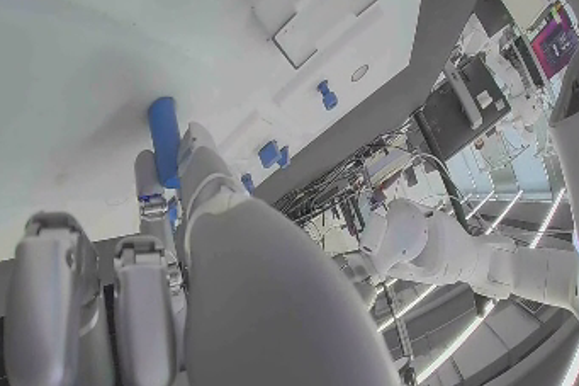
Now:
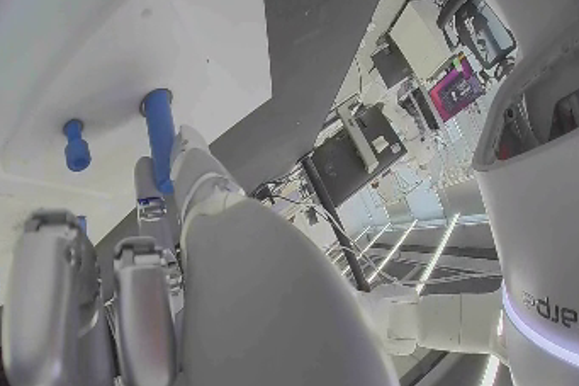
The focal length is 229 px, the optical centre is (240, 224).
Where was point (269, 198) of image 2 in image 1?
[383, 148]
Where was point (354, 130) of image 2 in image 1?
[457, 83]
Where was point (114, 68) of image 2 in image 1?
[348, 51]
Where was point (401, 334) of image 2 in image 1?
[499, 278]
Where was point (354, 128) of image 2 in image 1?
[457, 81]
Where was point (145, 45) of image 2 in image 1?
[363, 39]
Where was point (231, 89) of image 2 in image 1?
[388, 61]
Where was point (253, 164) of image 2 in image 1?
[381, 114]
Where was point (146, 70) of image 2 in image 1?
[359, 52]
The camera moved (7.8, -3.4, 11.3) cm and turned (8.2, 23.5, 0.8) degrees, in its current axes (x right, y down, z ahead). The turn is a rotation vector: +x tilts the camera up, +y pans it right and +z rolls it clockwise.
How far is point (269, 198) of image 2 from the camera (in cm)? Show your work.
In image 1: (383, 148)
Lens distortion: too large to triangulate
Depth ~ 62.1 cm
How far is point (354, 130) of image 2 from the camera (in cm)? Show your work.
In image 1: (457, 83)
Lens distortion: too large to triangulate
Depth ~ 116.6 cm
